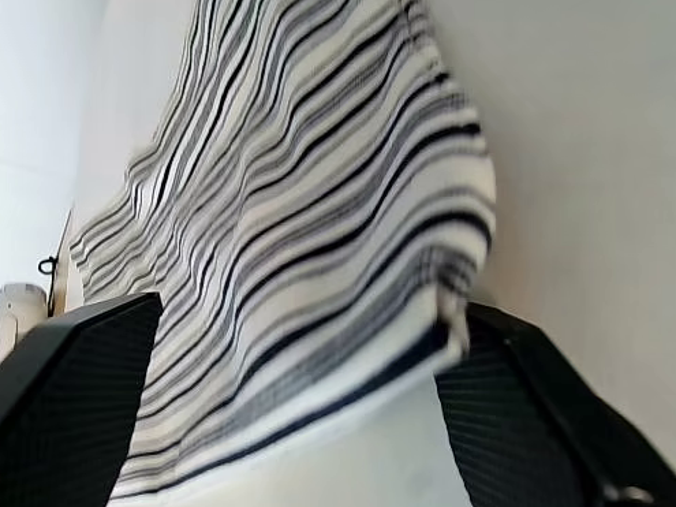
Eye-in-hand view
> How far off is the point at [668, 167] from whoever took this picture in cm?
Roughly 8.4 cm from the viewpoint.
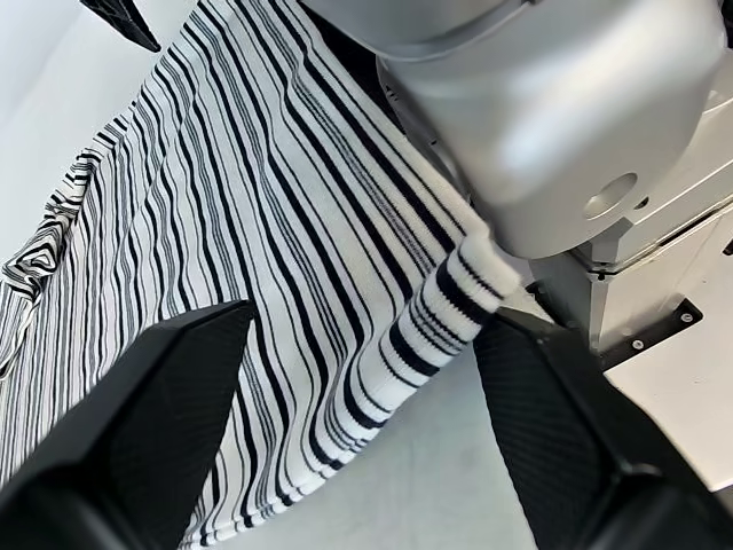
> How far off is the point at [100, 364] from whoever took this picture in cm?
Roughly 22.6 cm from the viewpoint.
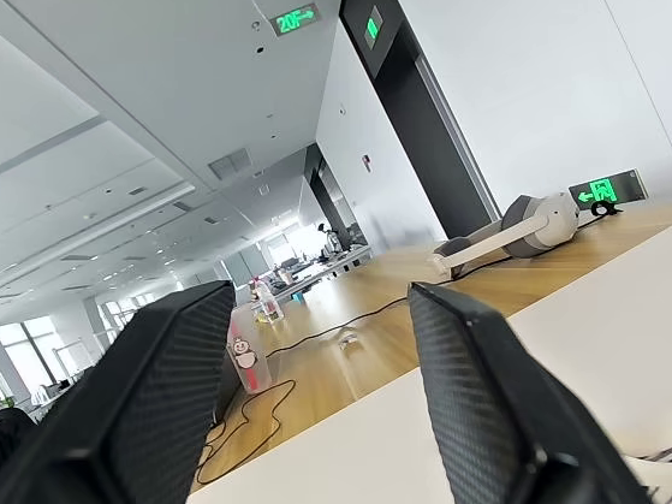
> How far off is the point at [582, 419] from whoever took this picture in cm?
Roughly 5.2 cm from the viewpoint.
